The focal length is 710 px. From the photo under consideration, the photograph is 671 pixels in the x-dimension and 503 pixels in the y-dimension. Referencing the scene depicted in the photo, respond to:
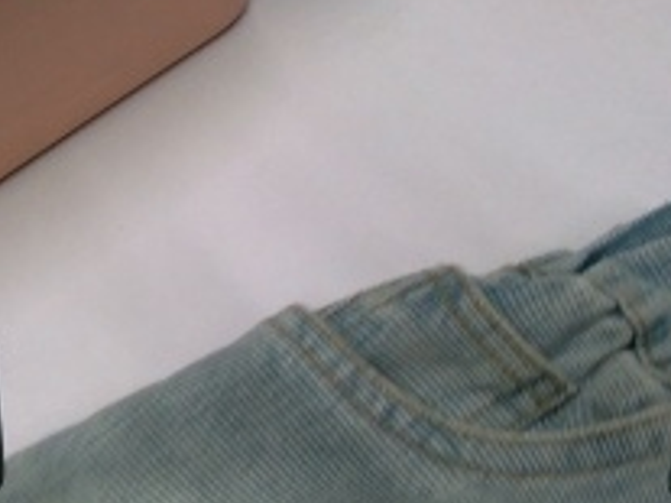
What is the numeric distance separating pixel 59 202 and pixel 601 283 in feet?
0.61

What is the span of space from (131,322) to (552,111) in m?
0.16

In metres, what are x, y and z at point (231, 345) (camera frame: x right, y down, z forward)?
(-0.028, 0.025, 0.187)

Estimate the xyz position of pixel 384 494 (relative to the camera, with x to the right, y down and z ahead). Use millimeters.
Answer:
(11, 56, 161)

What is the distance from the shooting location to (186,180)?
0.838ft

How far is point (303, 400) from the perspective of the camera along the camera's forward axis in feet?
0.57

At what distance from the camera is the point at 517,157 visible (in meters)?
0.24

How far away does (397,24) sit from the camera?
290 mm

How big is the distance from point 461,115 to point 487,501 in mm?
144

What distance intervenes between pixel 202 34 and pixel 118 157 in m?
0.06

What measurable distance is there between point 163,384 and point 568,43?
0.629 ft

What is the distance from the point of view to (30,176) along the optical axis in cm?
26.6

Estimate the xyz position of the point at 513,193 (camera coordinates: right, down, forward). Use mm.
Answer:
(56, -18, 235)

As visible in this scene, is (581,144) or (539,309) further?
(581,144)

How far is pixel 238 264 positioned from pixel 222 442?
7.3 centimetres

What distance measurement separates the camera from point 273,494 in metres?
0.17

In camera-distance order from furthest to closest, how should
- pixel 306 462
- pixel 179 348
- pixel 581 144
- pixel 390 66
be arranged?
pixel 390 66 → pixel 581 144 → pixel 179 348 → pixel 306 462

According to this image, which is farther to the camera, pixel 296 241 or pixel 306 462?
pixel 296 241

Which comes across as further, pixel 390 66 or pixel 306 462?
pixel 390 66

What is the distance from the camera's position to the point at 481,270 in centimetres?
21.9

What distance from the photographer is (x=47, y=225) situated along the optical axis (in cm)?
25.1

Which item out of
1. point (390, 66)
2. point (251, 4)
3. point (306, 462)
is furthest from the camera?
point (251, 4)

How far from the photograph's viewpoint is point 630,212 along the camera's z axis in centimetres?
22.5
